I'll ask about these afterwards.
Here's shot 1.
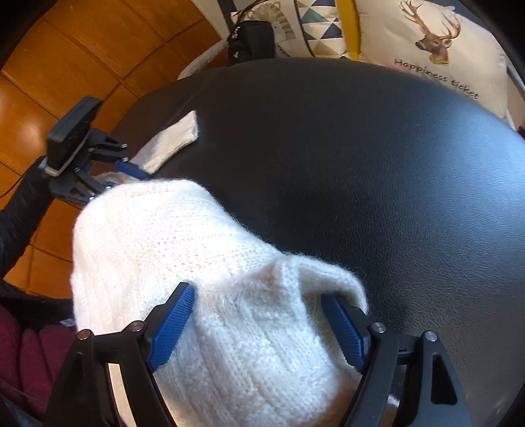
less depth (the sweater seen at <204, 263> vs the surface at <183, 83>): The sweater seen at <204, 263>
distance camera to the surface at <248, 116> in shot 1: 0.238 m
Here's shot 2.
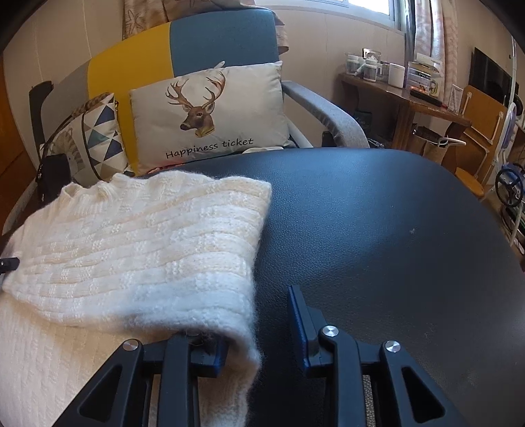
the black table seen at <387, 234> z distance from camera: 0.164 m
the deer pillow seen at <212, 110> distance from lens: 0.558 m
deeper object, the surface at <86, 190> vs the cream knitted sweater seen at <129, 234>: The surface at <86, 190>
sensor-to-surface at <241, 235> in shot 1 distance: 0.141 m
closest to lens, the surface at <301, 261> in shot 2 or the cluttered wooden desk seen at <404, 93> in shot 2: The surface at <301, 261> in shot 2
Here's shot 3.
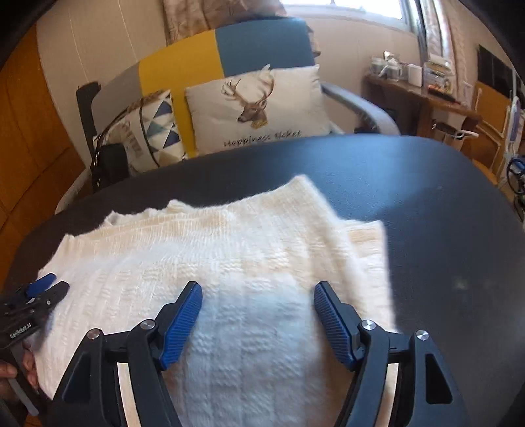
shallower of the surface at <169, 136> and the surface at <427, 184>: The surface at <427, 184>
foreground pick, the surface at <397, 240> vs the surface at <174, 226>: The surface at <397, 240>
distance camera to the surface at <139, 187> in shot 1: 0.173 m
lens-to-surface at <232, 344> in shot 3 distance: 0.108 m
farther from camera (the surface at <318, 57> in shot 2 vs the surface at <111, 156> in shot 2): The surface at <318, 57> in shot 2
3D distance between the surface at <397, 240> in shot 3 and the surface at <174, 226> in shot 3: 0.216 m
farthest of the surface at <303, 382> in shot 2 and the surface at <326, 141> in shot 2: The surface at <326, 141> in shot 2
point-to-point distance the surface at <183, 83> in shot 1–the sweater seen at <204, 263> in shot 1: 0.590 m
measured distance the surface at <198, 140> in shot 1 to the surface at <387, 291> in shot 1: 0.292 m
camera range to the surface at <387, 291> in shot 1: 0.114 m
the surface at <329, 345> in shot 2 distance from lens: 0.069 m
